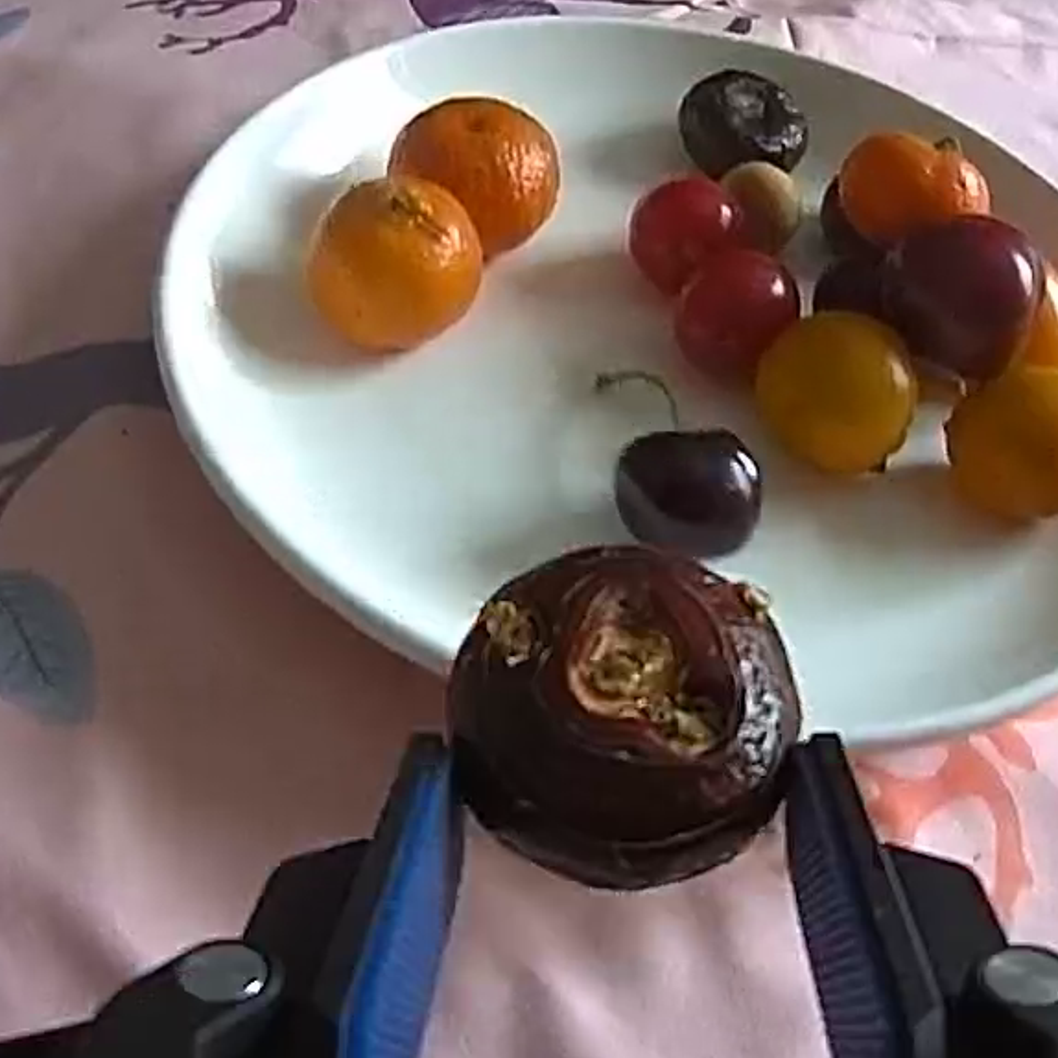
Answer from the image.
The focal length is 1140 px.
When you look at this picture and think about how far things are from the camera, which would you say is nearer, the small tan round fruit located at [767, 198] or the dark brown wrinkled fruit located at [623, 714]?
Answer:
dark brown wrinkled fruit
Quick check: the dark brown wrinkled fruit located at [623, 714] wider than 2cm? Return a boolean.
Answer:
true
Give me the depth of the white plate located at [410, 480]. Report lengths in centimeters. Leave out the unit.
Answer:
23.8
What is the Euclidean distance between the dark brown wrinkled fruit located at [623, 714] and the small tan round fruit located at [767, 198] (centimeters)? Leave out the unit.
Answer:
21.4
